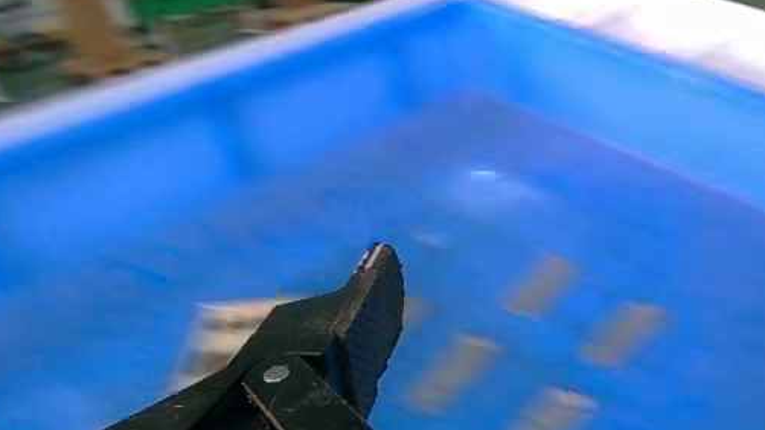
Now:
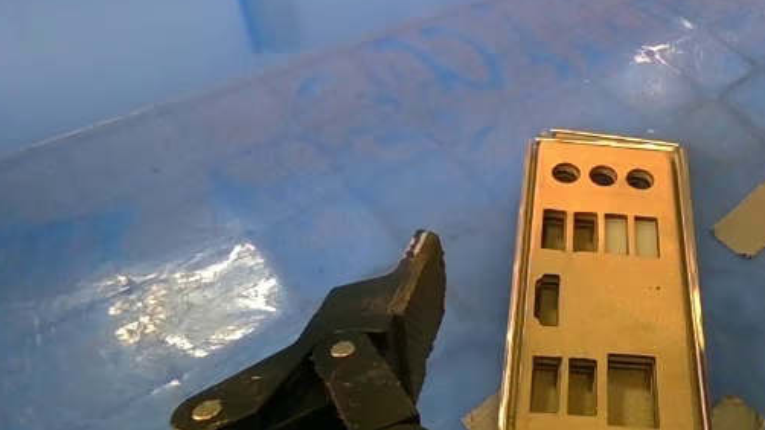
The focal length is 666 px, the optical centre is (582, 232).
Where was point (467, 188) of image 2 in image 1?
[159, 359]
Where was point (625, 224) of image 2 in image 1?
hidden
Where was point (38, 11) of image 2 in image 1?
out of view
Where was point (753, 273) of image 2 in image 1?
hidden
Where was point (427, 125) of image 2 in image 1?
[134, 320]
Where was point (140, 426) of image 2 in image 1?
out of view
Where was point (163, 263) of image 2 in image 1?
out of view
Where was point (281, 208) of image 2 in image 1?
[8, 403]
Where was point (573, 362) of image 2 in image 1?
out of view
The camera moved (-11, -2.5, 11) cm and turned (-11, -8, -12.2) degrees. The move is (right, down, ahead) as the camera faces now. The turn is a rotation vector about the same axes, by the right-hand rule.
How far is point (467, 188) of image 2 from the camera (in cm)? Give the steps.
In image 1: (159, 359)
Lens distortion: small
Corrected for the turn = (159, 359) rotated by (11, 8, 12.2) degrees = (278, 151)
Parallax in x = 278 − 467 = -189 px
Pixels from centre = 278 − 582 = -304 px
Depth = (focal length × move right − pixels from centre × move ahead) ÷ parallax = (666 × (-11) − (-304) × 11) ÷ (-189) = (-7326 − (-3344)) ÷ (-189) = -3982 ÷ (-189) = 21.1 cm
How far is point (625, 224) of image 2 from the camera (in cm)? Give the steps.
In image 1: hidden, so can't triangulate
Depth by eye ≈ 19.5 cm
